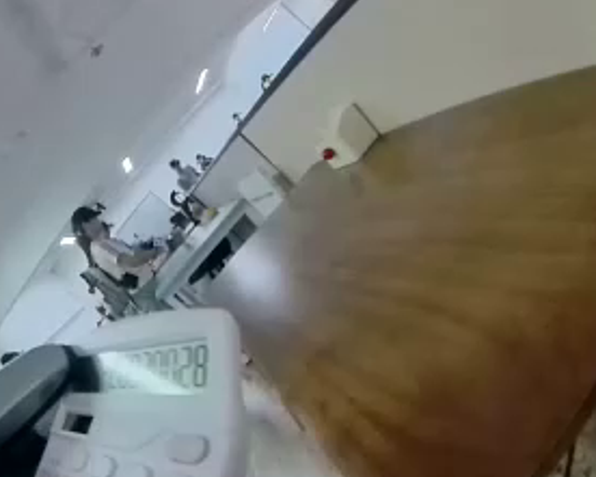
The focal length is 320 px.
> From where this photo was taken, how far away is the spot at pixel (x=428, y=145)? Give it in cm. Format: JSON
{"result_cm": 61.6}
> Depth-wise, which is further back, the spot at pixel (x=417, y=322) or the keypad at (x=145, y=452)? Format: JSON
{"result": "spot at pixel (x=417, y=322)"}
> Estimate how far from the lens the spot at pixel (x=324, y=452) is. Give it in cm. Format: JSON
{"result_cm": 26.5}
> From where this photo was taken, how far away is the spot at pixel (x=70, y=452)? Give it in cm. Format: JSON
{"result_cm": 8.8}
> distance from the spot at pixel (x=324, y=452) to the keypad at (x=145, y=452)? Give it in cm. Format: JSON
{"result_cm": 22.9}
> What's the depth of the spot at pixel (x=63, y=294) in this frame? Give it in cm. Format: JSON
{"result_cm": 435.2}
> What's the camera's distance to the spot at pixel (x=204, y=426)? Give it in cm. Format: JSON
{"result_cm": 9.4}
